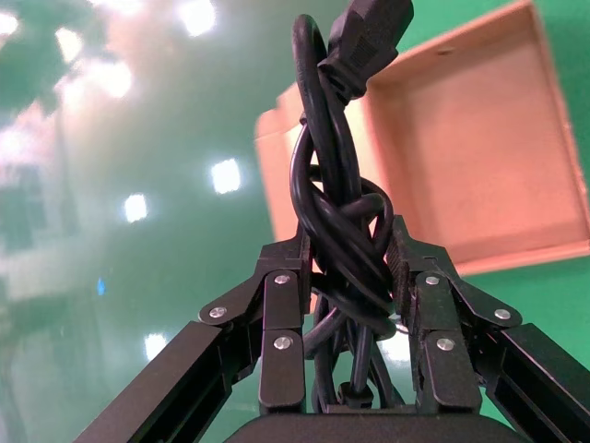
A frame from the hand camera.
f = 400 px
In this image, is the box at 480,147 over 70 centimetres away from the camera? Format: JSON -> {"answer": false}
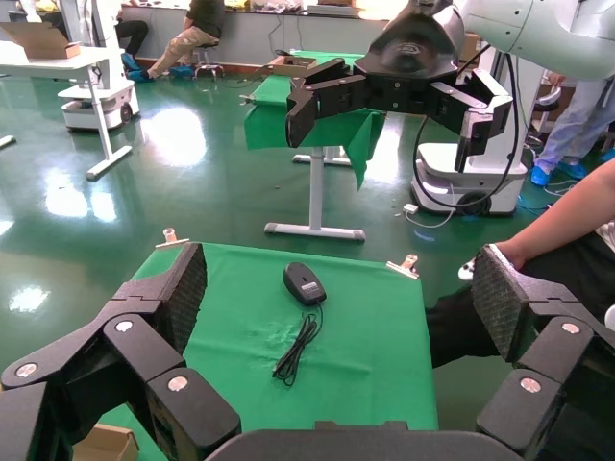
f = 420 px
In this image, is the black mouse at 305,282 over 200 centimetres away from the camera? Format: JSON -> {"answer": false}
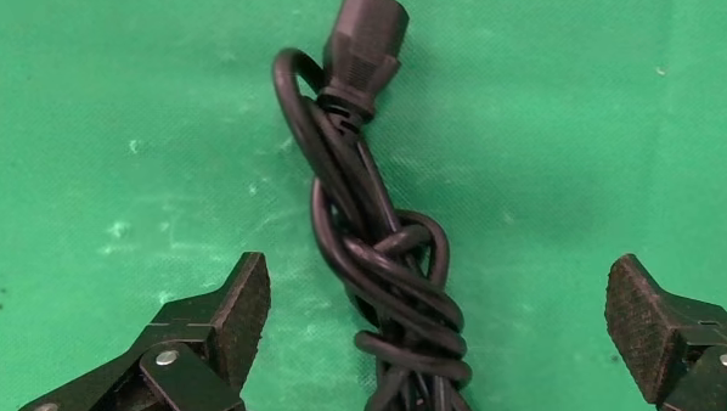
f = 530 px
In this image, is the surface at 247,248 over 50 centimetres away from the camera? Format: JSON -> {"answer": false}
